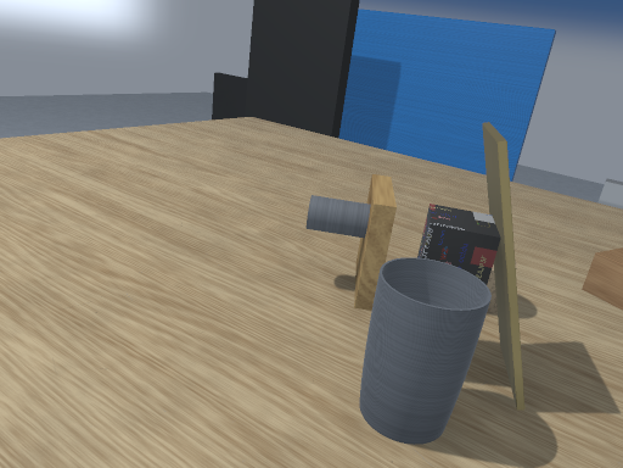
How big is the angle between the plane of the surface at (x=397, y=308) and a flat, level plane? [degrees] 90
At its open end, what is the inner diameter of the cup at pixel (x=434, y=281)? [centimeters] 7
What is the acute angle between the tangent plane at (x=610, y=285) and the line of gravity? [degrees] 0
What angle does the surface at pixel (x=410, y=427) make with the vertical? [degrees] 5
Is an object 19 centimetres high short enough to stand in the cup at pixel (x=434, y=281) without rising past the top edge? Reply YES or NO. NO
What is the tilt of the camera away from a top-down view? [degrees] 68
